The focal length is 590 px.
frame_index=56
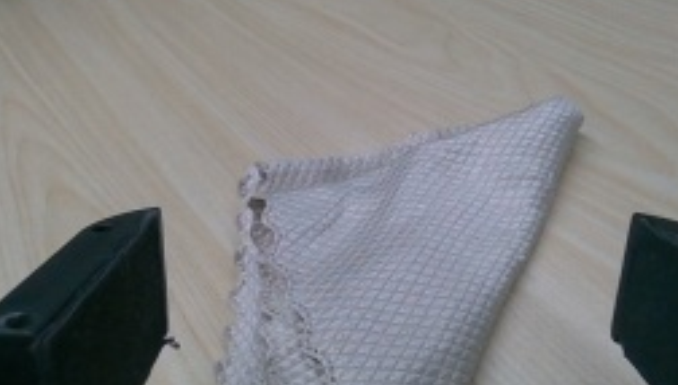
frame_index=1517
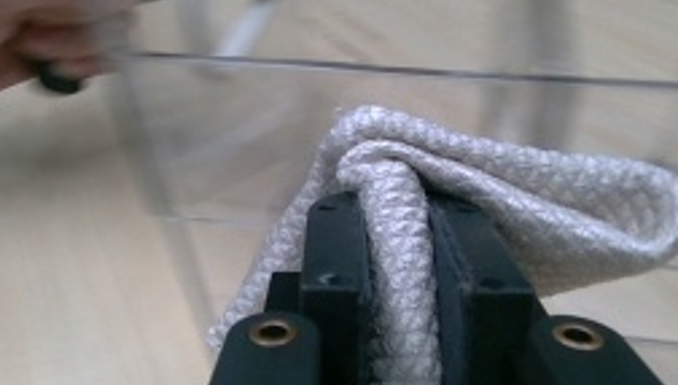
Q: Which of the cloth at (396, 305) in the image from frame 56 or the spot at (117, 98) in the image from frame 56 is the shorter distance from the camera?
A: the cloth at (396, 305) in the image from frame 56
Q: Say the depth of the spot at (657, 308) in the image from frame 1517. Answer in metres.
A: 0.211m
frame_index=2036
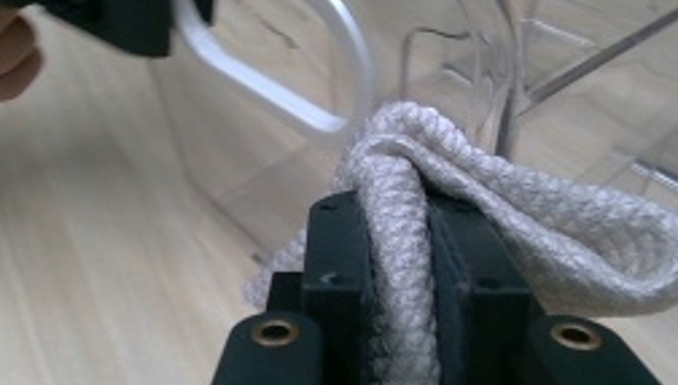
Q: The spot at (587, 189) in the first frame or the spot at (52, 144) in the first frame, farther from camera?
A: the spot at (52, 144) in the first frame
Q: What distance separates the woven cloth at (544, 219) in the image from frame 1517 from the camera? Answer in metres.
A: 0.099m
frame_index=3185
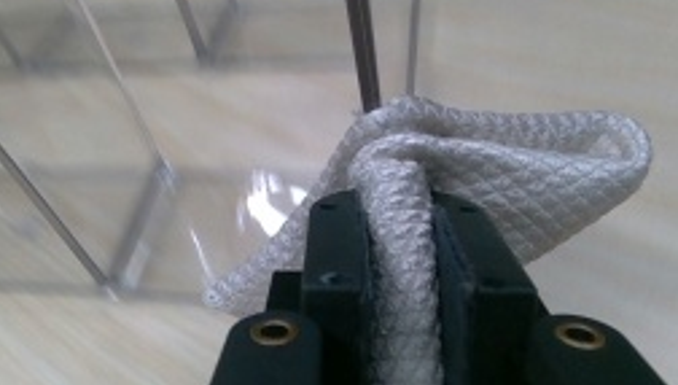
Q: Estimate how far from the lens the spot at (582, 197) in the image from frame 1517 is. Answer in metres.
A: 0.102m
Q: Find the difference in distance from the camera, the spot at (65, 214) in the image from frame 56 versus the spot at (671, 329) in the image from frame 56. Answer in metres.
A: 0.125m
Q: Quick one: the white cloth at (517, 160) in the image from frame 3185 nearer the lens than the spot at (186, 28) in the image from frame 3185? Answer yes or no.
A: yes
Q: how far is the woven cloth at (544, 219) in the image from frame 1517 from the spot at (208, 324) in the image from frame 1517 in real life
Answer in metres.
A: 0.148m
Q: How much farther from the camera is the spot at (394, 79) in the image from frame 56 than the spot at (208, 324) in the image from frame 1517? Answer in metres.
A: 0.038m
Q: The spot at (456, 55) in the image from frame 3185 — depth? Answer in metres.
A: 0.214m
